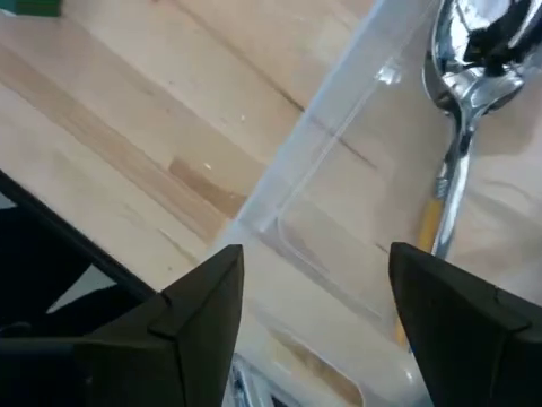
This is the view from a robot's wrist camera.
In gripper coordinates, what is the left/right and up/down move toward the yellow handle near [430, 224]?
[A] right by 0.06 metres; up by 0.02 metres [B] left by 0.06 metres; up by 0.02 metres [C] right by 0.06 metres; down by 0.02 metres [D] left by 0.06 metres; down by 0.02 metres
C
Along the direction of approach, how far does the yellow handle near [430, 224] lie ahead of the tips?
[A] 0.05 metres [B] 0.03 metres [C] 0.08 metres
C
